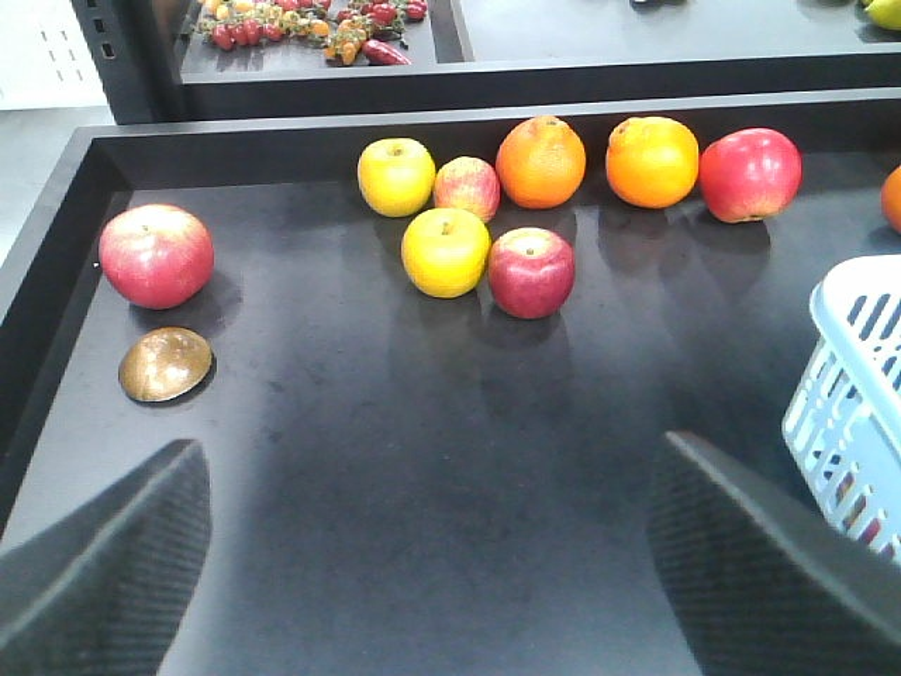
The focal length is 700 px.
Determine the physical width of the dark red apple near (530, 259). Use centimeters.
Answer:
7.2 cm
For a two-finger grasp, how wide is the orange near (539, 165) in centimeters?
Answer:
8.9 cm
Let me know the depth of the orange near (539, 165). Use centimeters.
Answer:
69.4 cm
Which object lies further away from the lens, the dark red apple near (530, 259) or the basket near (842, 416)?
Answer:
The dark red apple
